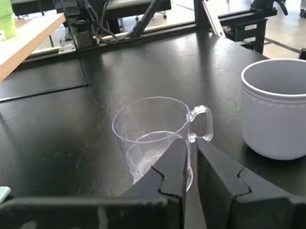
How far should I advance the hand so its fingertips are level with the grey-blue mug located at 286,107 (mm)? 102mm.
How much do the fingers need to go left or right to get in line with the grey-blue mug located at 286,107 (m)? 0.095m to the right.
